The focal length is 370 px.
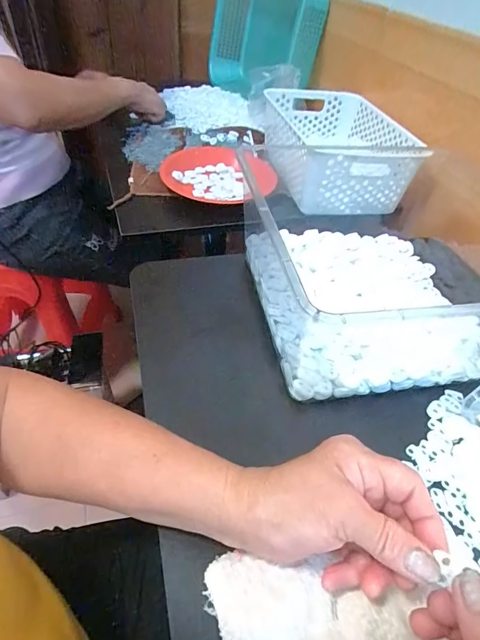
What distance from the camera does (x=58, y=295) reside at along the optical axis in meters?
0.922

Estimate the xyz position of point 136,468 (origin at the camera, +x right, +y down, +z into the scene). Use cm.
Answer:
(-7.1, 10.3, 25.9)

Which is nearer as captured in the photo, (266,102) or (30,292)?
(266,102)

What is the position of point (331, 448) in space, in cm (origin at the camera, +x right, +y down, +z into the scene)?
(5.8, 8.2, 23.8)

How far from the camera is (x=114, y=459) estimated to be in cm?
26.3

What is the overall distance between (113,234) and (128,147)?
20.4cm

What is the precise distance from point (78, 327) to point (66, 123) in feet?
1.838

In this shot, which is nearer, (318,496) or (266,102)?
(318,496)

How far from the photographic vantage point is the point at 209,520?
237 millimetres

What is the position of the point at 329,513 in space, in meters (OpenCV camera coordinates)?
(0.051, 0.111, 0.214)

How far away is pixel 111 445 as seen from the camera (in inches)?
10.52

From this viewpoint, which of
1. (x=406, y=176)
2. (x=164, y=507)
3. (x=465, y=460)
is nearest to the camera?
(x=164, y=507)

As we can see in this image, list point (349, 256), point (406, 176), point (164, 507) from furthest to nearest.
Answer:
point (406, 176) → point (349, 256) → point (164, 507)

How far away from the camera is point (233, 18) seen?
1.001 m

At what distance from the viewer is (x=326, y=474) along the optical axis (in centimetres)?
22.5

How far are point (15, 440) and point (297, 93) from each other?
2.554ft

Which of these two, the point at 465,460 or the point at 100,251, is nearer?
the point at 465,460

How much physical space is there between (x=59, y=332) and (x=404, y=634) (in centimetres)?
100.4

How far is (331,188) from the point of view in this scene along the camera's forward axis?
22.89 inches

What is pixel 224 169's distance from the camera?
2.234ft

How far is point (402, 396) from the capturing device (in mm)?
386

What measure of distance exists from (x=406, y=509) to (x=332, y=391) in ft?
0.459

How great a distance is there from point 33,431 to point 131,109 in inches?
26.49
